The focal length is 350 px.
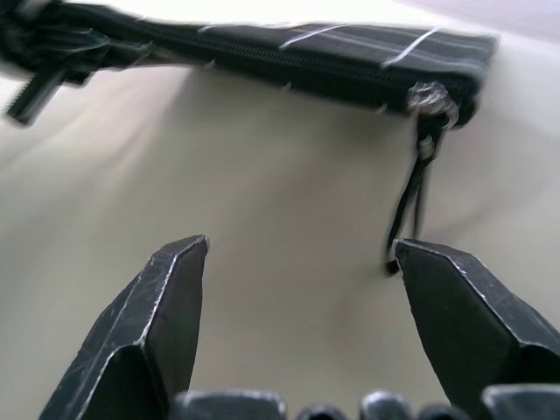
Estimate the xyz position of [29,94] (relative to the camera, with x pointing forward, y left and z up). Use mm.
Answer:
(200, 144, 67)

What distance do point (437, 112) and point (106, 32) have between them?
0.604 feet

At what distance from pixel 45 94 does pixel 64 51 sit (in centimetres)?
2.8

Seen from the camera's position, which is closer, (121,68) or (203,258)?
(203,258)

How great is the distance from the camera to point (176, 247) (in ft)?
0.279

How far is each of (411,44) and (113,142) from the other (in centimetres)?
21.6

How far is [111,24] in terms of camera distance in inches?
7.55

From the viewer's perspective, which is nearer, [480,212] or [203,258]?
[203,258]

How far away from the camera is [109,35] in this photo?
0.196 meters

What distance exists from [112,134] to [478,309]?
273 mm

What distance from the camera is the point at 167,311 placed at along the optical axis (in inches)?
2.53

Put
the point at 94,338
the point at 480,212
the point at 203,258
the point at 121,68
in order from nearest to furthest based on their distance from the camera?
the point at 94,338 < the point at 203,258 < the point at 480,212 < the point at 121,68

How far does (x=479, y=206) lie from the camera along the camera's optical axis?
0.148 metres

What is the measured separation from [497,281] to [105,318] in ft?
0.246

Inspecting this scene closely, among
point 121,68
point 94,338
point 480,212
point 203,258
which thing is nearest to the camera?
point 94,338

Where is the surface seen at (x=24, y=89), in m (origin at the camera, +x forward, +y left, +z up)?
(0.202, 0.148, 0.071)

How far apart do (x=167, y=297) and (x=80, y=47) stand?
0.648 ft

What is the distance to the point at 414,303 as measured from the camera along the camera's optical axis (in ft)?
0.284

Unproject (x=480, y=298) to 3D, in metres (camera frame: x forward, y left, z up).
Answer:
(0.064, -0.038, -0.017)

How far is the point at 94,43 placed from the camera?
19.8 cm

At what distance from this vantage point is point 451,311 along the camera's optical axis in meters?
0.071

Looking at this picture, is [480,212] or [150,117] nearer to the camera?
[480,212]

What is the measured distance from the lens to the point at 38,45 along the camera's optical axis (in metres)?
0.202
